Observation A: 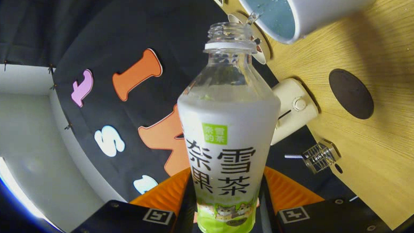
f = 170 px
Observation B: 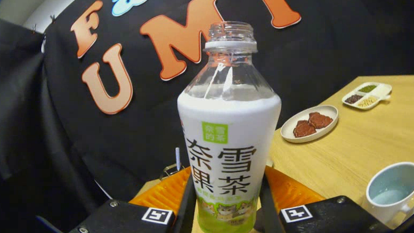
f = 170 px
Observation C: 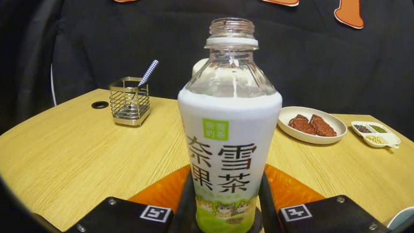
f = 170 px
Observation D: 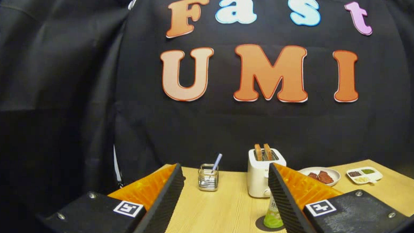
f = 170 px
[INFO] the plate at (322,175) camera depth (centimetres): 56.8
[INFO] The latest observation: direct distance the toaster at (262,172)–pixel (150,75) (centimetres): 77.2
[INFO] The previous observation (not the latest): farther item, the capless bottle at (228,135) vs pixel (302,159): pixel (302,159)
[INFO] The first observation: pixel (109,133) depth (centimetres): 87.8
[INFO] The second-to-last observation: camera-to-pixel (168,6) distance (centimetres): 44.0
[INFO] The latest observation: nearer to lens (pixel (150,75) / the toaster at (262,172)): toaster at (262,172)
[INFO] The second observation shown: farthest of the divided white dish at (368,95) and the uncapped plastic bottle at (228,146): divided white dish
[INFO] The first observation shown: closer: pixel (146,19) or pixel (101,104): pixel (146,19)
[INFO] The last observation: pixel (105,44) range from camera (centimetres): 82.8
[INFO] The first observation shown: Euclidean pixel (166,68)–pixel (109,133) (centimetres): 54.6
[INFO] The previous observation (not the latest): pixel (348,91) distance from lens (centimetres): 49.0
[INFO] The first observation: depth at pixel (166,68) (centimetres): 70.7
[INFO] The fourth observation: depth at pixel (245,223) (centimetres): 39.1
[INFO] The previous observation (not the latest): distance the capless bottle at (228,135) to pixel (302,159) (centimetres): 25.8
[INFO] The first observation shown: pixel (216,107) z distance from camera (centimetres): 7.7
